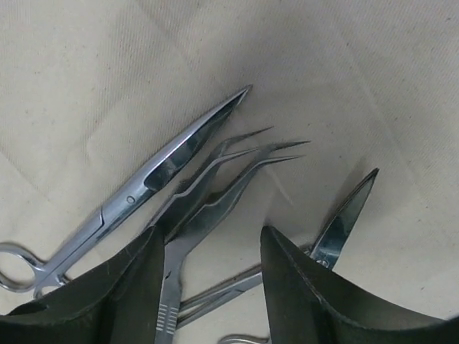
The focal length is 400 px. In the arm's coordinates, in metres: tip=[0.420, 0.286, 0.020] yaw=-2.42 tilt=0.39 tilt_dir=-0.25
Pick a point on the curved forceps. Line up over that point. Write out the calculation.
Curved forceps: at (221, 205)
Going straight down, the gripper lands at: (213, 233)
Error right in the picture ≈ 0.003 m
Error up in the picture ≈ 0.014 m
Picture right, in the arm's axes = (cos(yaw), sin(yaw)) = (cos(-2.42), sin(-2.42)) = (-0.751, -0.661)
Picture up, in the arm's axes = (-sin(yaw), cos(yaw)) = (0.661, -0.751)
Move = error right × picture right + error up × picture up = 0.003 × (-0.751, -0.661) + 0.014 × (0.661, -0.751) = (0.007, -0.012) m
New position = tip + move = (0.420, 0.286) + (0.007, -0.012) = (0.427, 0.274) m
Length of the move = √(0.007² + (-0.012)²) = 0.014 m
Lined up already (within 0.02 m)? 0.014 < 0.02, so yes
